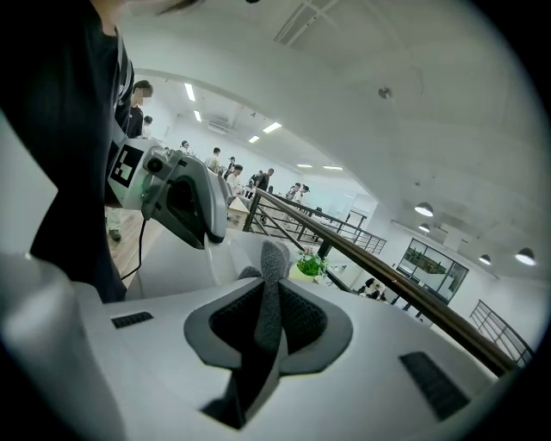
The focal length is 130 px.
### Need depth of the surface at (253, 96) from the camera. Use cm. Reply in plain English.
Looking through the camera, the surface at (253, 96) is about 144.5 cm away.

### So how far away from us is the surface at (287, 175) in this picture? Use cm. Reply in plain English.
The surface at (287, 175) has a depth from the camera of 639.1 cm.

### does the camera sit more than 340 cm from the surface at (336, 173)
Yes.

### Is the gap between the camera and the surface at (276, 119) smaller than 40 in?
No.

